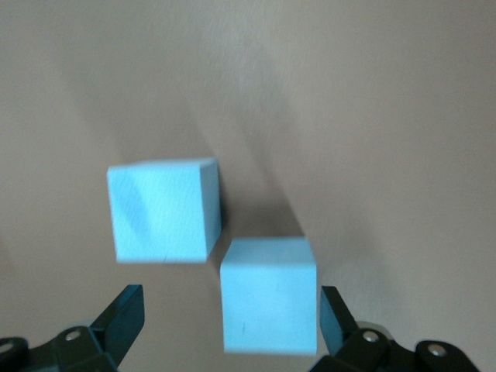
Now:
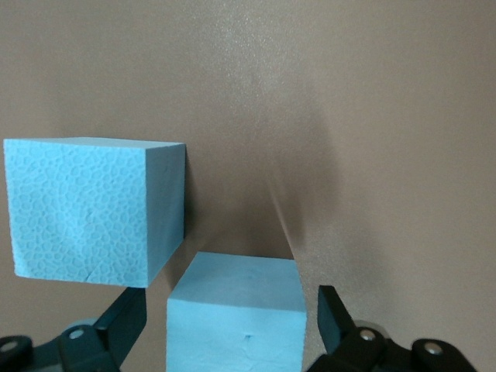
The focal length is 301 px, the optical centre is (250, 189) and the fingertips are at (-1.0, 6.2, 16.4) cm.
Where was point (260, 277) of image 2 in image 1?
[281, 250]
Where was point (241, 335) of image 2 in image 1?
[272, 287]
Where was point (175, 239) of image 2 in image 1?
[217, 230]
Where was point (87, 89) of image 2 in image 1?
[143, 128]
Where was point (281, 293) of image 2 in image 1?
[297, 258]
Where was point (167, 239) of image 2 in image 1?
[213, 230]
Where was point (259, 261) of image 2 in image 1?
[279, 240]
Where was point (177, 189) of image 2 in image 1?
[215, 193]
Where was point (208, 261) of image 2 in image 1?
[242, 244]
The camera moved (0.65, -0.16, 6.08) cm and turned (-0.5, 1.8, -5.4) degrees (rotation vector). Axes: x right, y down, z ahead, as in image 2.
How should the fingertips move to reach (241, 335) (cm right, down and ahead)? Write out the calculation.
Match in image 1: (272, 287)
Lens distortion: small
With the camera's turn undone = (272, 287) rotated by (0.5, -1.8, 5.4) degrees = (253, 285)
Disparity in y = 285 - 335 = -50 px
Pixels from centre = 285 - 189 = 96 px
Depth = (focal length · move down - pixels from centre · move ahead) / disparity = (301 · (-0.16) - 96 · 6.08) / (-50) = (-48.16 - 583.68) / (-50) = -631.84 / (-50) = 12.6 cm
Right of the camera = (x - centre x) · depth / focal length = (241 - 250) · 12.6 / 301 = -0.4 cm
Down from the camera = (y - centre y) · depth / focal length = (335 - 189) · 12.6 / 301 = 6.1 cm
From the fingertips = (right, down, depth) - fingertips = (-0.4, 6.1, 12.6) - (-1.0, 6.2, 16.4) = (0.6, -0.1, -3.8) cm
Would the fingertips close on that exact spot? maybe
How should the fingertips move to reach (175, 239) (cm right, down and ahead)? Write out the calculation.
Match in image 1: (217, 230)
Lens distortion: small
With the camera's turn undone = (217, 230) rotated by (0.5, -1.8, 5.4) degrees = (204, 224)
Disparity in x = 204 - 175 = 29 px
Pixels from centre = 204 - 250 = -46 px
Depth = (focal length · move right - pixels from centre · move ahead) / disparity = (301 · 0.65 - (-46) · 6.08) / 29 = (195.65 - (-279.68)) / 29 = 475.33 / 29 = 16.4 cm
Right of the camera = (x - centre x) · depth / focal length = (175 - 250) · 16.4 / 301 = -4.1 cm
Down from the camera = (y - centre y) · depth / focal length = (239 - 189) · 16.4 / 301 = 2.7 cm
From the fingertips = (right, down, depth) - fingertips = (-4.1, 2.7, 16.4) - (-1.0, 6.2, 16.4) = (-3.1, -3.5, 0.0) cm
Would the fingertips close on that exact spot? no
